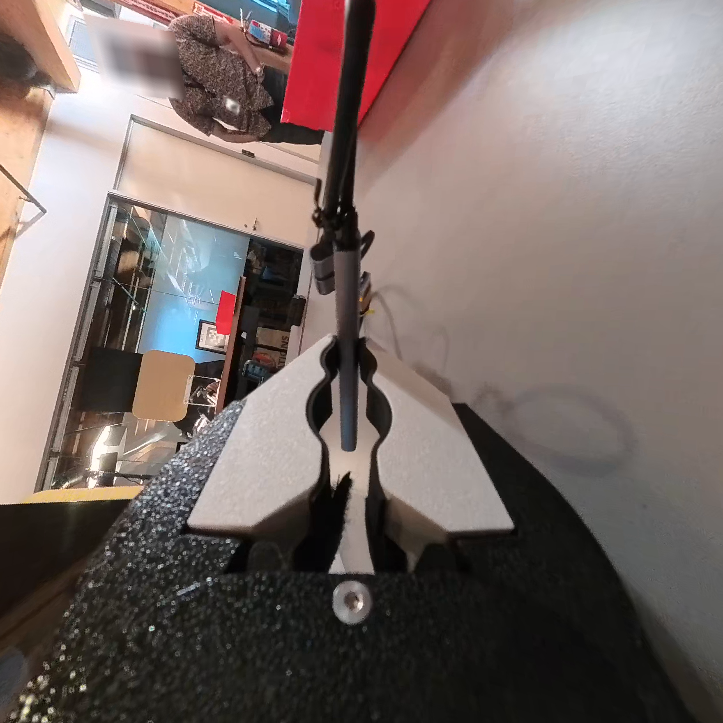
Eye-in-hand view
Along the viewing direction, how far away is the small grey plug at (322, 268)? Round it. 13 cm
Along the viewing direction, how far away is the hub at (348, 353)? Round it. 13 cm
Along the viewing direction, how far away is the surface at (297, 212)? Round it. 436 cm
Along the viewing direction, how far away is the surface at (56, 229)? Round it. 330 cm
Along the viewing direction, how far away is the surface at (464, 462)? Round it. 8 cm
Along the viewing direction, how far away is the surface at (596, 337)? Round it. 11 cm
